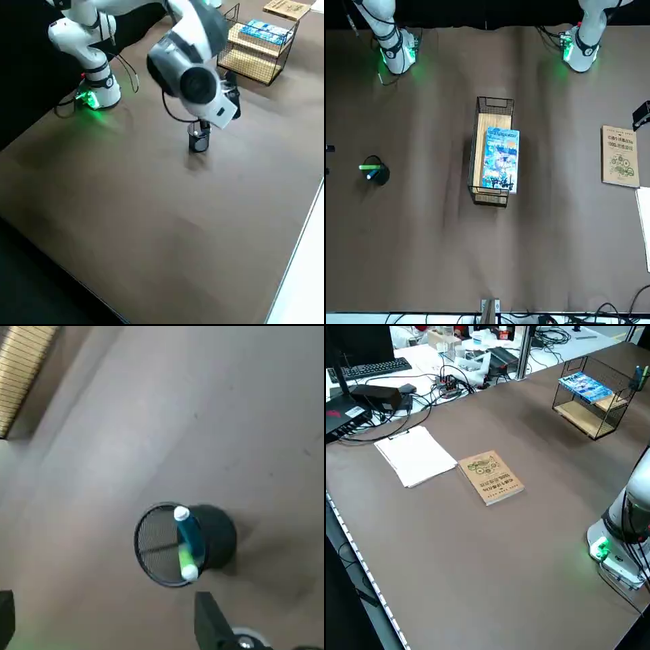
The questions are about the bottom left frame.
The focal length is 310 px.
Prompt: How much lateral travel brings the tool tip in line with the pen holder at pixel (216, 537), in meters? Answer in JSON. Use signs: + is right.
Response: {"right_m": 0.111}

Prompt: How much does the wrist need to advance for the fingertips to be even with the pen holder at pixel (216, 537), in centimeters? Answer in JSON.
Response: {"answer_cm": 17.7}

